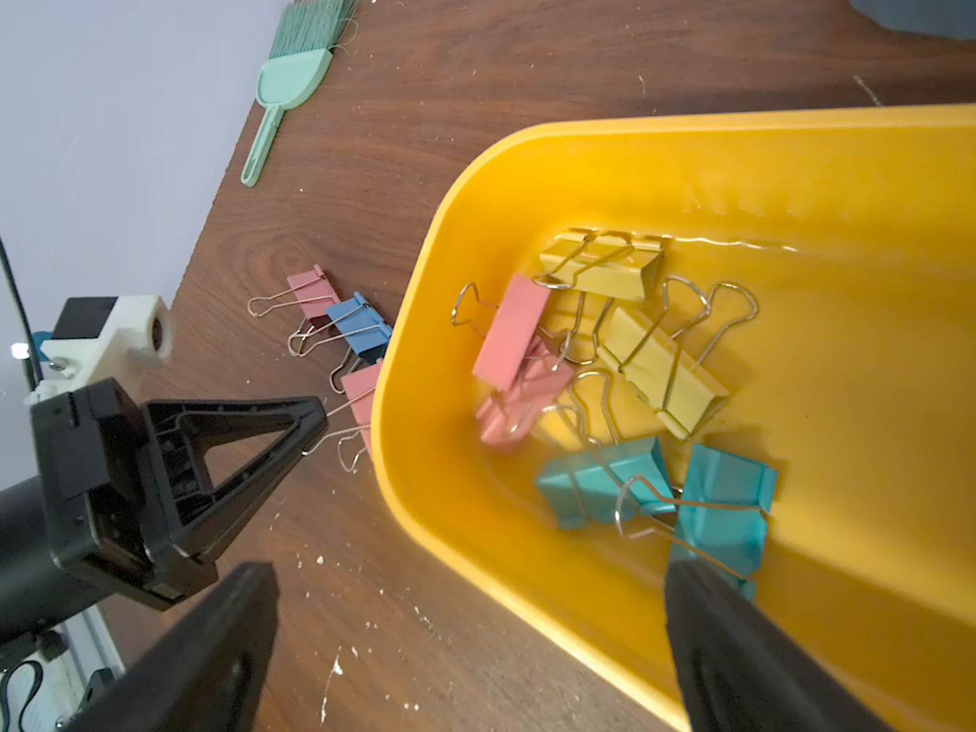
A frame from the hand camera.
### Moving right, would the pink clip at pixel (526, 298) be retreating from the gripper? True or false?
True

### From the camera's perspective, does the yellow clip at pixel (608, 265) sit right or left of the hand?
Right

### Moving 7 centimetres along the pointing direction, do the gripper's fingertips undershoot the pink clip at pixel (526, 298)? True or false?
True

